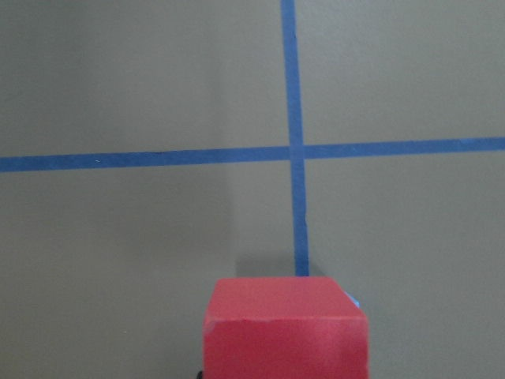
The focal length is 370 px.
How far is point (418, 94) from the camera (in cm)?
25.9
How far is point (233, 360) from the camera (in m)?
0.15
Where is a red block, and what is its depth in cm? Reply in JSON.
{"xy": [272, 328], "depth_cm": 15.0}
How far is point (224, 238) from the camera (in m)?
0.25
